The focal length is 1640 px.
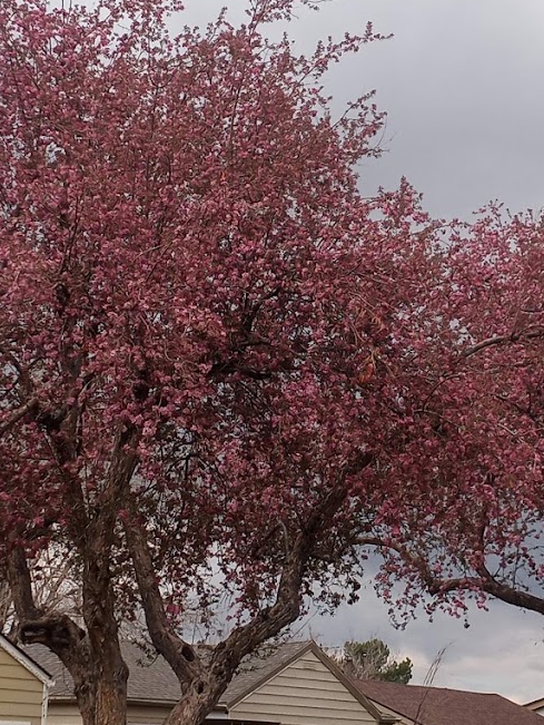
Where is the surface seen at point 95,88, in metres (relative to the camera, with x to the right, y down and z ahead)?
(-1.75, -2.71, 16.33)

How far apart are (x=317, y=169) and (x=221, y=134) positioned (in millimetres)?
1020

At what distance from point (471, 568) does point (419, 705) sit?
2169 centimetres

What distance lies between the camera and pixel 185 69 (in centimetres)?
1679

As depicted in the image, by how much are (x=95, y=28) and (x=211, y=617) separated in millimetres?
11154

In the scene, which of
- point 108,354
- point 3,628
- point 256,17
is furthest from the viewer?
point 3,628

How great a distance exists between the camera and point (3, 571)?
17.8m

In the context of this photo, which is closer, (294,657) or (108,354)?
(108,354)

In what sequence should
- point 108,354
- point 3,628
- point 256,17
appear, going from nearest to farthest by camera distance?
point 108,354, point 256,17, point 3,628

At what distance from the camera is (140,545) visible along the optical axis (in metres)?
17.5

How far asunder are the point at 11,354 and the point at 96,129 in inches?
92.0

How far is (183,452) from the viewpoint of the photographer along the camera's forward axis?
1804 cm

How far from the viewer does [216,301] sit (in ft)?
51.0

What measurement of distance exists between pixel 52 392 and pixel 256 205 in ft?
8.81

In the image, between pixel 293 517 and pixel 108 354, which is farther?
pixel 293 517

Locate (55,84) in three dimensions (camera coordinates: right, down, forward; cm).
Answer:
(-219, -281, 1666)

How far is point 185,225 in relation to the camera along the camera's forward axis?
15.3 m

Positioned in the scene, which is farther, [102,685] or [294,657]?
[294,657]

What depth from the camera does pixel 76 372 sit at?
52.7 feet

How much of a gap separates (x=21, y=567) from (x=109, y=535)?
1098 millimetres

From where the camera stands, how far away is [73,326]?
1563cm

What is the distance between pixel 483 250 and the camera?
74.7 feet

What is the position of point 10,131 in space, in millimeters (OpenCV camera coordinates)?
(-2632, -2322, 16659)
